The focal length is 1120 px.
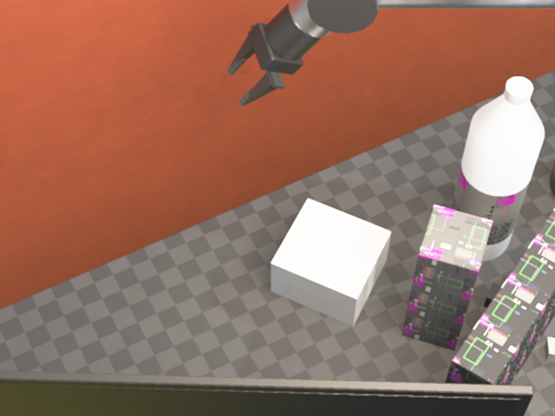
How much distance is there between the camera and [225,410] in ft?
3.063

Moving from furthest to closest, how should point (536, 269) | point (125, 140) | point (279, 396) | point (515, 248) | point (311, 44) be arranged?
point (125, 140) > point (515, 248) > point (311, 44) > point (536, 269) > point (279, 396)

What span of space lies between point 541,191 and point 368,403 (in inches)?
29.52

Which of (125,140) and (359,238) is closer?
(359,238)

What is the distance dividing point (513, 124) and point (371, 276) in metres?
0.278

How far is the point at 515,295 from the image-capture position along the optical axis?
4.124 ft

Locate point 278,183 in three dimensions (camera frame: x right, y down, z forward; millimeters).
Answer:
(3, -48, 2158)

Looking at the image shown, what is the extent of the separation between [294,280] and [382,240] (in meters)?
0.126

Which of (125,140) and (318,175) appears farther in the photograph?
(125,140)

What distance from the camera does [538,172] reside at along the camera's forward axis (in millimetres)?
1596

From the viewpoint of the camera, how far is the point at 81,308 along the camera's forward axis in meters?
1.468

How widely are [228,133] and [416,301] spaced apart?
68.2 cm

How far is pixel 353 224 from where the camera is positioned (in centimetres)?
145.7

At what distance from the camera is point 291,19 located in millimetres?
1366

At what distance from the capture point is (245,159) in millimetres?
2041

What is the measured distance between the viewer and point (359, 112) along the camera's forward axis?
2105mm

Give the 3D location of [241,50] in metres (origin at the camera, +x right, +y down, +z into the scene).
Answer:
(-0.047, -0.207, 1.470)

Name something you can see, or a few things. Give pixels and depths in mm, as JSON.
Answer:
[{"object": "bottle", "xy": [499, 162], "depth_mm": 1329}]
